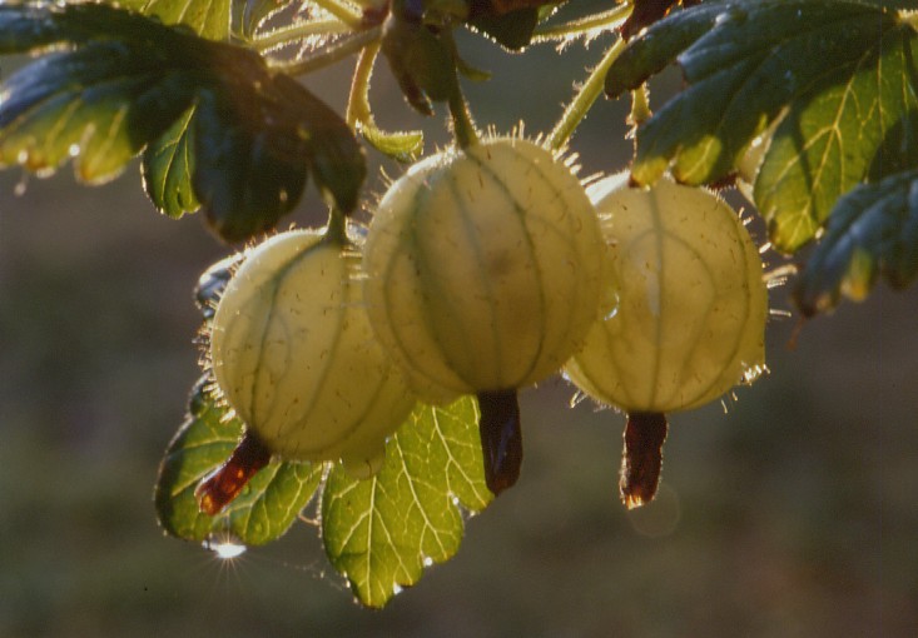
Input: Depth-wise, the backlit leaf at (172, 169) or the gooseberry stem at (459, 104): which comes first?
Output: the gooseberry stem
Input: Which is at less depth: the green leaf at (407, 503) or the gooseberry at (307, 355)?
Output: the gooseberry
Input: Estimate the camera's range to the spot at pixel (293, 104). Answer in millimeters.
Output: about 117 millimetres
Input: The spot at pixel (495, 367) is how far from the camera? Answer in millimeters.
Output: about 119 millimetres
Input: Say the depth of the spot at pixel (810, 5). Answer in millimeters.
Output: about 128 millimetres
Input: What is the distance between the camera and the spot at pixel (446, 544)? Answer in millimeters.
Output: about 162 millimetres
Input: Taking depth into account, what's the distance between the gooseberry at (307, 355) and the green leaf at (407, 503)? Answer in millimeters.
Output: about 37 millimetres
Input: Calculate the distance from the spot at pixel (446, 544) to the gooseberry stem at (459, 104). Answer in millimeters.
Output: about 52 millimetres
